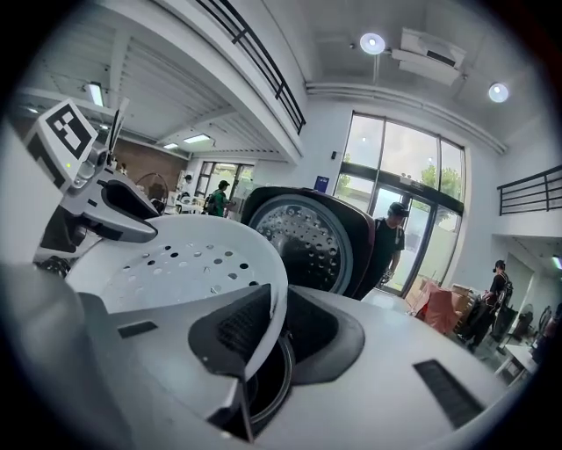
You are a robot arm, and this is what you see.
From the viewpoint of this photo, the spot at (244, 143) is 334 cm away.
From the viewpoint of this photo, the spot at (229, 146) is 374 cm away.
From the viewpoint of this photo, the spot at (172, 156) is 455 cm away.
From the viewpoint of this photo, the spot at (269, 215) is 28 cm away.
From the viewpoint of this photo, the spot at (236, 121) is 228 cm away.
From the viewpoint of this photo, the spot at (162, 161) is 426 cm away.
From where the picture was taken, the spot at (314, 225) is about 22 cm away.
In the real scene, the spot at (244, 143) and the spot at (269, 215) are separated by 388 cm, point to point.
